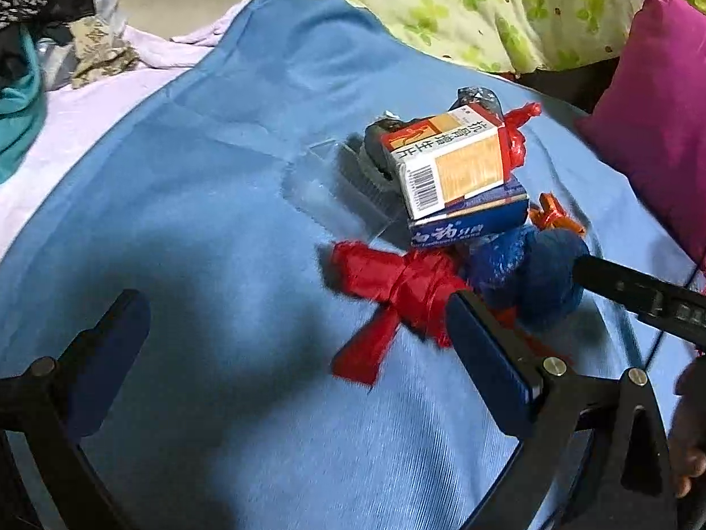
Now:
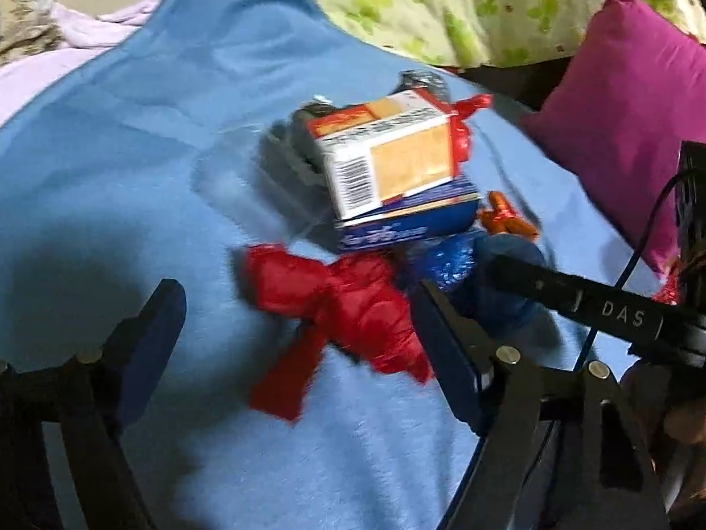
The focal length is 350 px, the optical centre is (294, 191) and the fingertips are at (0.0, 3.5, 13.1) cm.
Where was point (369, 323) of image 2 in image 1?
[435, 304]
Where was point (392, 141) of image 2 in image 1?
[453, 152]
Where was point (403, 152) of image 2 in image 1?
[462, 161]
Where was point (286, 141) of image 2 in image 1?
[361, 153]
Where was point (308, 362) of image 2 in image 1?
[383, 338]
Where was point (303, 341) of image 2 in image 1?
[379, 320]
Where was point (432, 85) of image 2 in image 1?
[485, 99]
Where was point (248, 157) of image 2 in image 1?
[329, 167]
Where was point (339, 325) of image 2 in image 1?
[410, 307]
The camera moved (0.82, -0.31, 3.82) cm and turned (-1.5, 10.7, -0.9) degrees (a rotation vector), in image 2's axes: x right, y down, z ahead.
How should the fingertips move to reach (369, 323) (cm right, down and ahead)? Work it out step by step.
Same point in image 1: (435, 304)
Lens distortion: too large to triangulate
Depth ≈ 15.5 cm
Right of the camera ≈ 3.5 cm
Down from the camera ≈ 6.2 cm
From the fingertips = (right, down, depth) - fingertips = (3.5, 6.2, 15.5) - (0.0, 3.5, 13.1) = (3.5, 2.7, 2.4) cm
Between the fingers? no
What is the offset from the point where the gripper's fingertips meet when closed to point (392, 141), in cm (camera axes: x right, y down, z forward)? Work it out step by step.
Same point in image 1: (453, 152)
Lens distortion: too large to triangulate
Depth ≈ 18.3 cm
Right of the camera ≈ 5.3 cm
Down from the camera ≈ -2.7 cm
From the fingertips = (right, down, depth) - fingertips = (5.3, -2.7, 18.3) - (0.0, 3.5, 13.1) = (5.3, -6.2, 5.2) cm
Between the fingers? no
